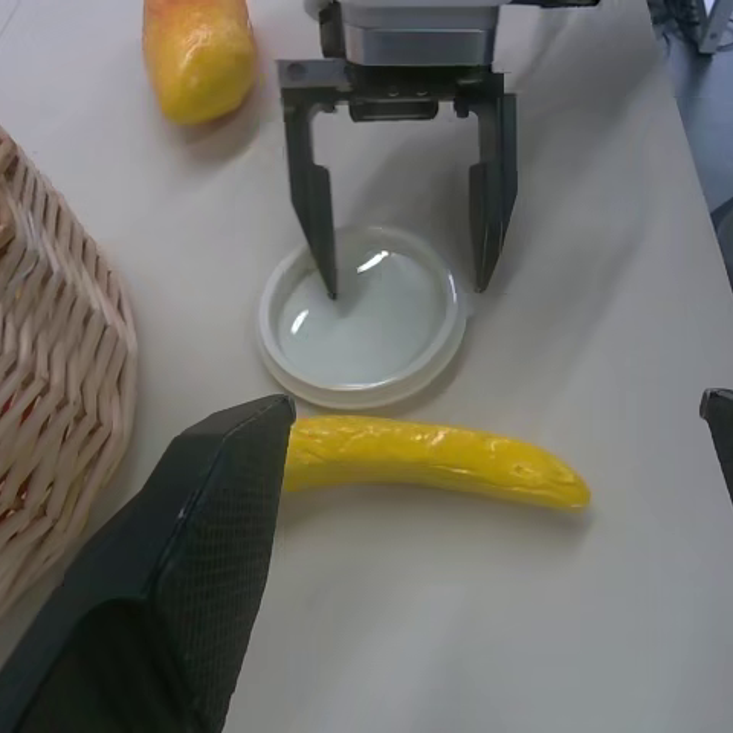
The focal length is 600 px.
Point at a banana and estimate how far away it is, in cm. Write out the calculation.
Position in the image: (431, 458)
Opposite edges: (437, 487), (441, 425)
Apparent size = √((441 − 437)² + (487 − 425)²) = 62 px
Physical size ≈ 2.1 cm
Distance = focal length × physical size ÷ apparent size = 600 × 2.1 ÷ 62 = 20.3 cm
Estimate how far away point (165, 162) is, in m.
0.320
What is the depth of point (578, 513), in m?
0.207
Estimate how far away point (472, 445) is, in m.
0.197
